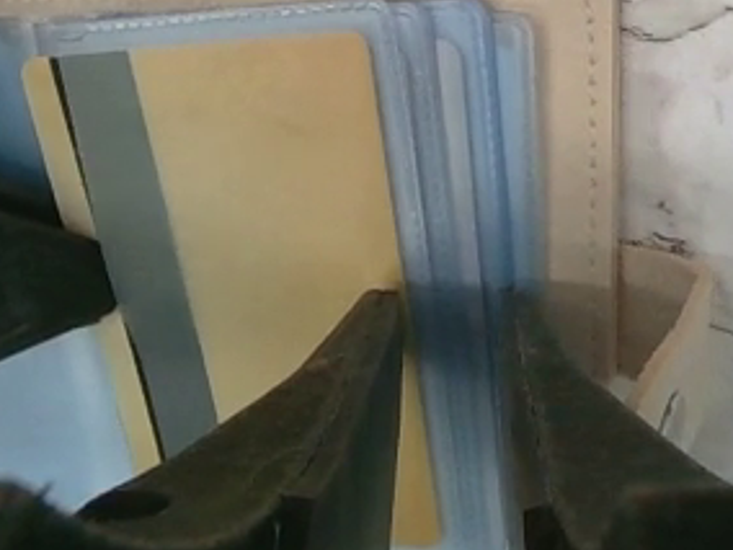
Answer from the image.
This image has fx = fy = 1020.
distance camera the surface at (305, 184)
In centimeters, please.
15.3
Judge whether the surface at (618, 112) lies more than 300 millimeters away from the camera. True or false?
false
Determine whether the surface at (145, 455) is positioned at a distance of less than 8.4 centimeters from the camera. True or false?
false
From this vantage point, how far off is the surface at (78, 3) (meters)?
0.166
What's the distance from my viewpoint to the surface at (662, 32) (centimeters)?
13.3
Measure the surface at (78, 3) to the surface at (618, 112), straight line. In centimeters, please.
8.8
